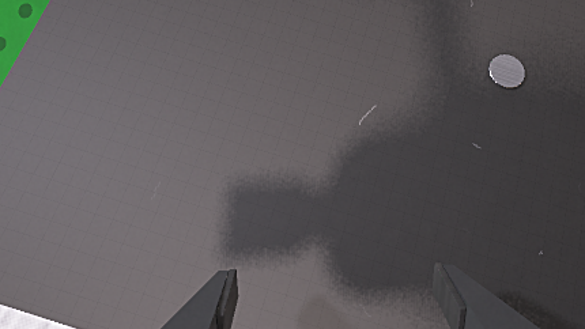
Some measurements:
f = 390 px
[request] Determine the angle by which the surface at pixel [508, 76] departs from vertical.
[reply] 90°.
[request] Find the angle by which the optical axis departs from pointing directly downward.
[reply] 12°.
